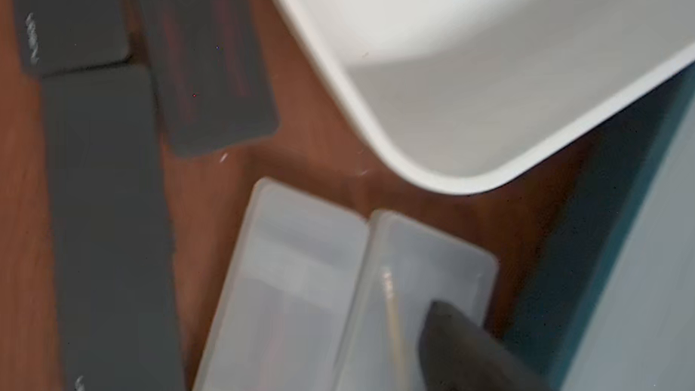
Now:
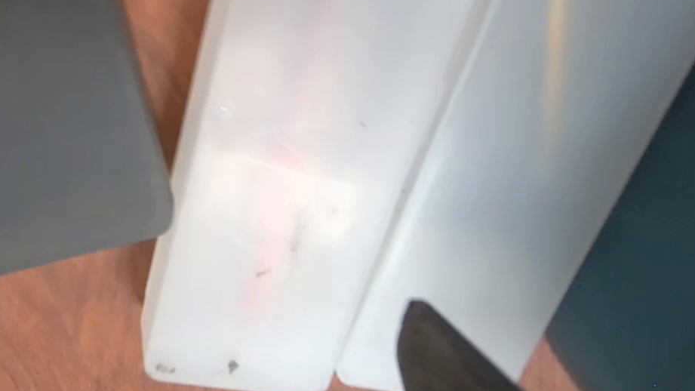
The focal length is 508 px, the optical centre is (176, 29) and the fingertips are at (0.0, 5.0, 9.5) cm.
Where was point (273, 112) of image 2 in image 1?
[247, 372]
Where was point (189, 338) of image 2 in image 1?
out of view
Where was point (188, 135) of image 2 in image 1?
[200, 379]
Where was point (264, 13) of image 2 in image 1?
[244, 315]
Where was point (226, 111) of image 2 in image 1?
[221, 368]
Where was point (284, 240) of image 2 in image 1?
out of view
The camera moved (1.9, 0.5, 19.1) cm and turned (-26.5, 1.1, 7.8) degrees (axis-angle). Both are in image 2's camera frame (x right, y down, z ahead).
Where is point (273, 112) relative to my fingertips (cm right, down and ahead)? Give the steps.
Match in image 1: (247, 372)
Lens distortion: small, but non-square pixels can throw off triangulation
Depth by eye ≈ 16.0 cm
Right of the camera ≈ 3.1 cm
Down from the camera ≈ 2.4 cm
Offset = (right, down, depth) − fingertips = (3.1, 2.4, 16.0) − (0.0, 5.0, 9.5) = (3.1, -2.6, 6.5) cm
Between the fingers? no
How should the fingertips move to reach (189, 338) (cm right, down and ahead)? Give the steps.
Match in image 1: out of view, so can't triangulate
Depth by eye ≈ 17.9 cm
Right of the camera ≈ 0.5 cm
Down from the camera ≈ 10.2 cm
Offset = (right, down, depth) − fingertips = (0.5, 10.2, 17.9) − (0.0, 5.0, 9.5) = (0.5, 5.2, 8.4) cm
Between the fingers? no
